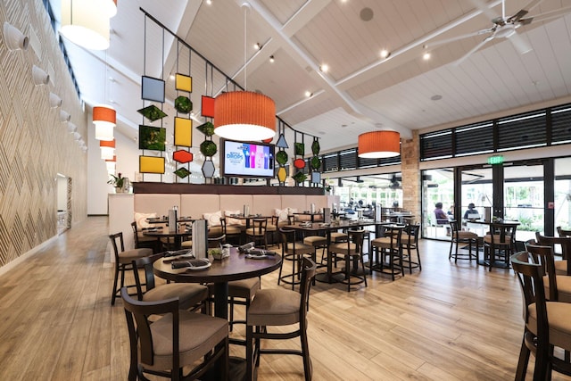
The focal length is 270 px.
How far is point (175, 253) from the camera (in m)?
2.41
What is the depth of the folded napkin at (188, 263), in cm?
200.2
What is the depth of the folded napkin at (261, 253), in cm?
240.4
